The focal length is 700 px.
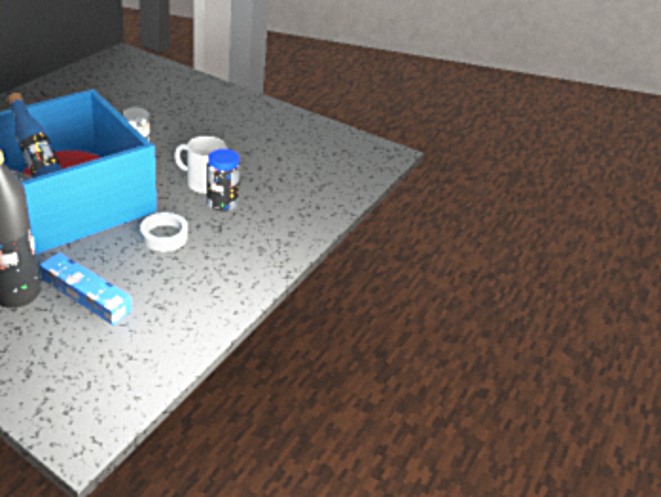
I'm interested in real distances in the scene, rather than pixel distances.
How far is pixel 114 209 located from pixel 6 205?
337 mm

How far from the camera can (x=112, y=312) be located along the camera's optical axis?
1.227m

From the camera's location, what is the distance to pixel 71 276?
127.4 cm

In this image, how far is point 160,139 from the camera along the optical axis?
5.738ft

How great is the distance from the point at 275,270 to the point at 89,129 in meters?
0.599

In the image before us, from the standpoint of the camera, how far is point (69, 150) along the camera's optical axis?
1566 mm

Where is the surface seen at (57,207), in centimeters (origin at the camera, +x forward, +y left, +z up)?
(133.5, 53.7, 7.7)

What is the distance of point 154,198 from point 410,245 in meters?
1.502

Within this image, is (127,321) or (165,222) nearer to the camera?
(127,321)

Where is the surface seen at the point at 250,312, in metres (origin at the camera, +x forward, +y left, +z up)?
(1.322, 0.149, -0.118)

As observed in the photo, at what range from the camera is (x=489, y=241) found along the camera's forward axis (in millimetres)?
2906

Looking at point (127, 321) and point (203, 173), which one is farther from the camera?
point (203, 173)

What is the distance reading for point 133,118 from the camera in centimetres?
158.0

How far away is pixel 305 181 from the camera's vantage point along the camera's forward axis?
1.677 m

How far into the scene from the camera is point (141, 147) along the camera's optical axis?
1402mm

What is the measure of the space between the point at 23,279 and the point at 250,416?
1.038m
